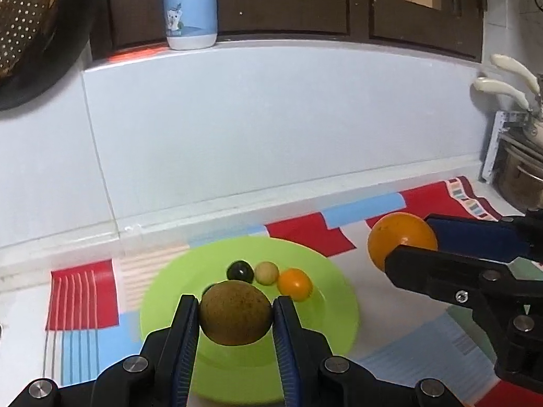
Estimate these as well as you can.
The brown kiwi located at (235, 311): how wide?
0.026 m

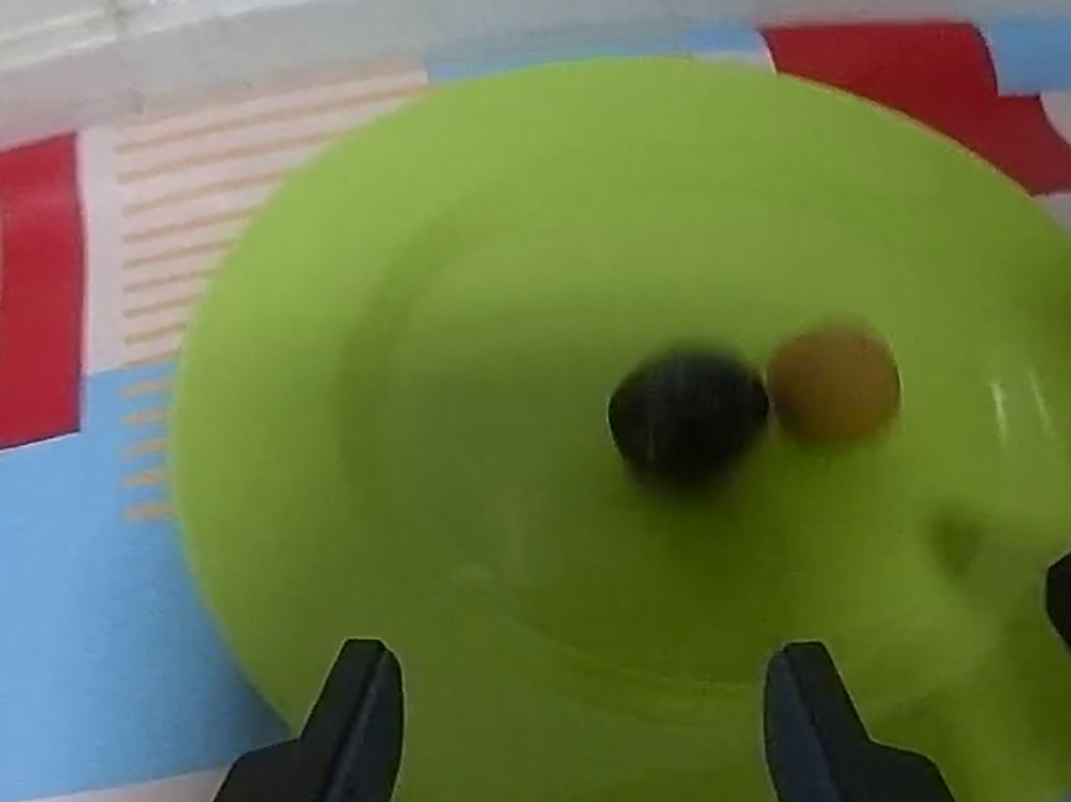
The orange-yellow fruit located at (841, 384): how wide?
0.028 m

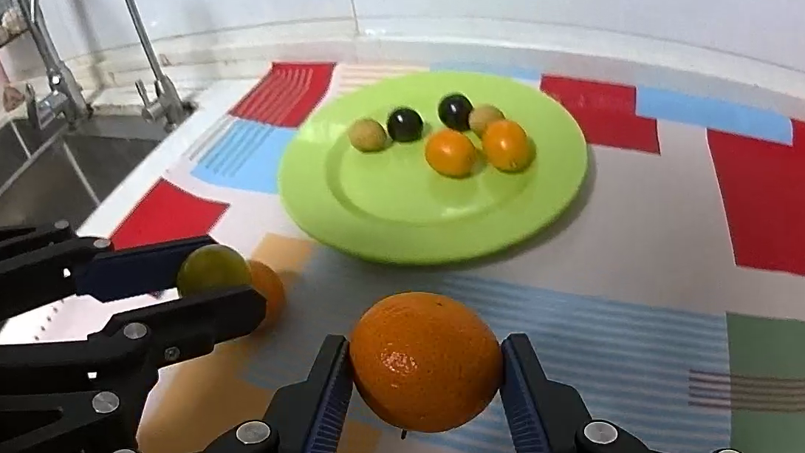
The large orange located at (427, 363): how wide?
0.038 m

